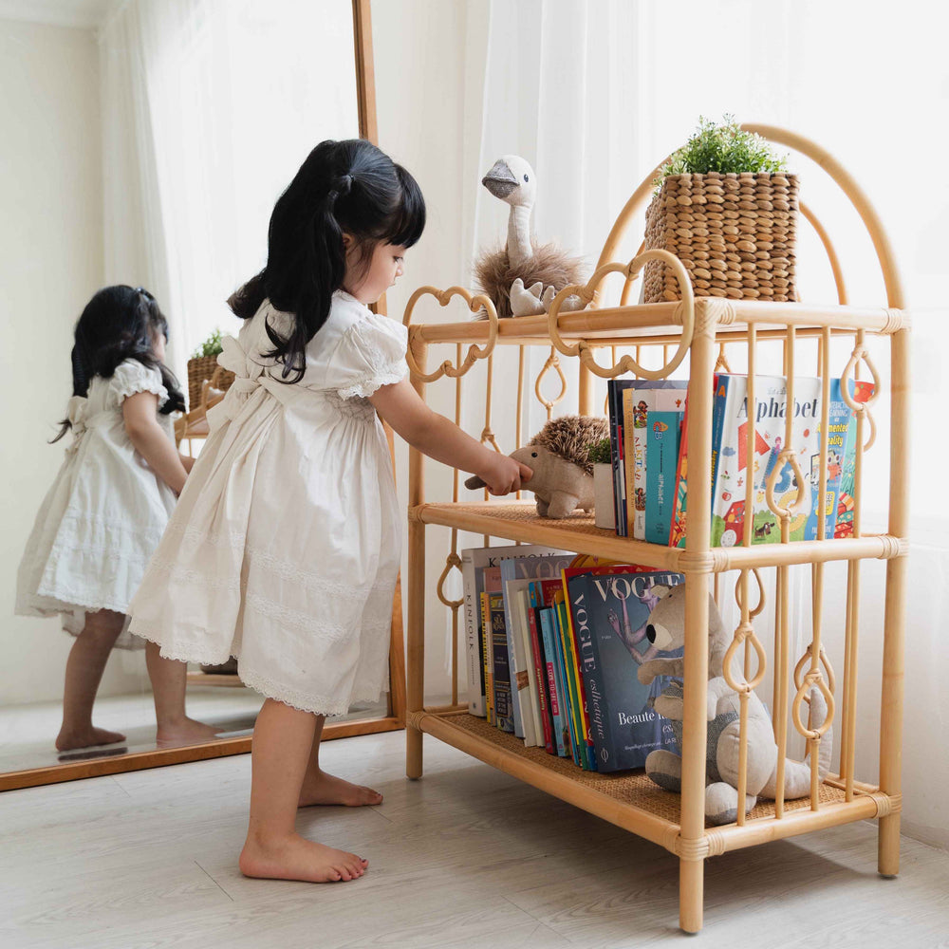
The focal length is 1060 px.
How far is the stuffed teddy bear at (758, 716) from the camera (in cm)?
123.7
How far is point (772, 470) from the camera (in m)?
1.188
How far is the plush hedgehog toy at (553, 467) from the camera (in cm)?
145.8
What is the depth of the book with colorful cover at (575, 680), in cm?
140.9
